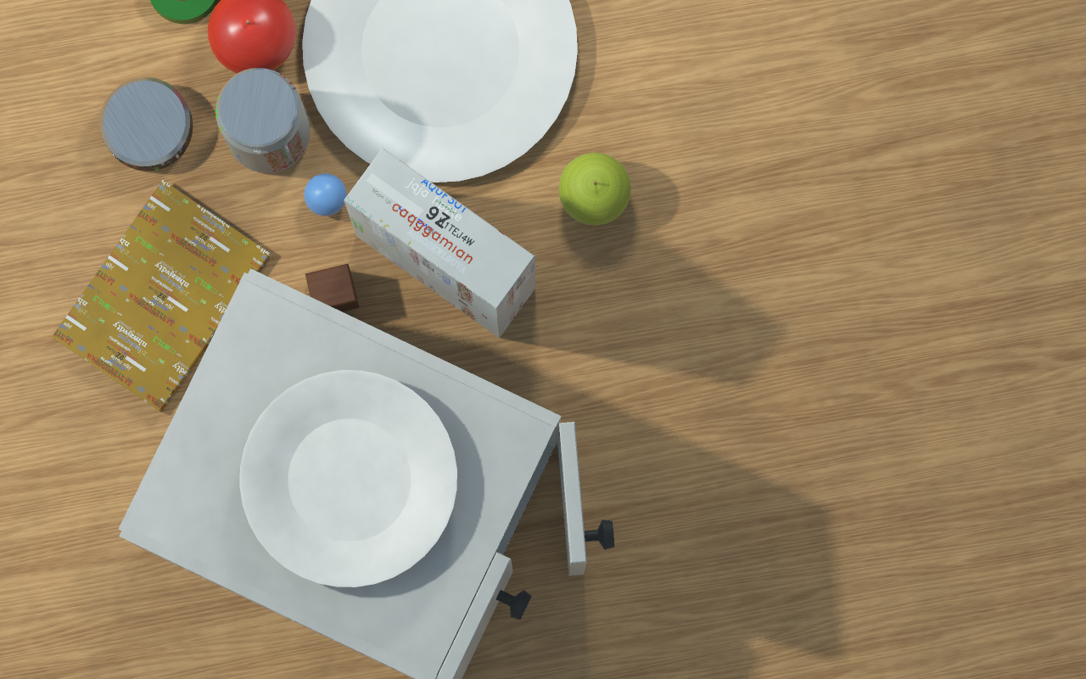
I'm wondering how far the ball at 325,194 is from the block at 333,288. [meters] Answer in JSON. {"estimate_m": 0.09}
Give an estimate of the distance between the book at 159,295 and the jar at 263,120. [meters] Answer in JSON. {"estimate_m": 0.22}
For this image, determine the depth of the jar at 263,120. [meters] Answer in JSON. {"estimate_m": 3.22}
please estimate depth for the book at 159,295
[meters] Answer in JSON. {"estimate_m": 3.33}
